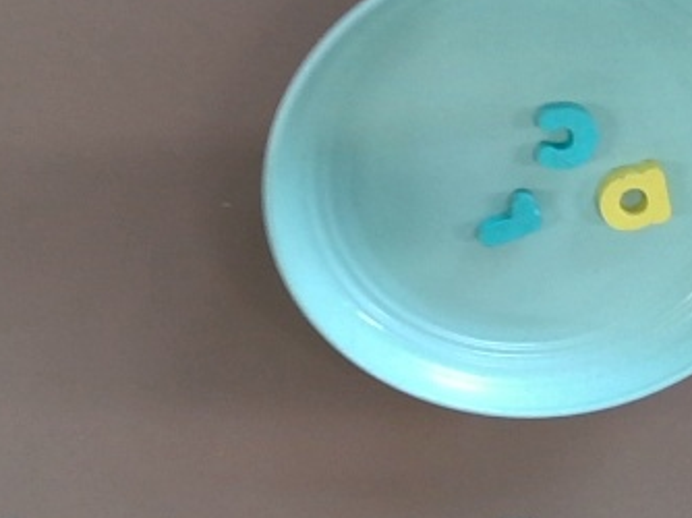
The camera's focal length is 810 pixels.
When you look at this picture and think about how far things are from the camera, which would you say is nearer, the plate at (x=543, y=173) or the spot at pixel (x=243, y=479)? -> the plate at (x=543, y=173)
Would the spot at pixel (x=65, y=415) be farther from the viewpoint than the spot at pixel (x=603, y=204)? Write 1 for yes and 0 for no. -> 1
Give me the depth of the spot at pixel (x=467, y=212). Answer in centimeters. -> around 32.0 cm
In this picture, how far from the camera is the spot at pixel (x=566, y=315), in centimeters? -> around 34.0 cm
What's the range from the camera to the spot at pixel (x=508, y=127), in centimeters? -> around 29.9 cm
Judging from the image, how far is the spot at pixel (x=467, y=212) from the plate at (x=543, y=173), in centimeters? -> around 3.3 cm
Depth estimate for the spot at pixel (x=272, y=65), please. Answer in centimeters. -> around 29.8 cm
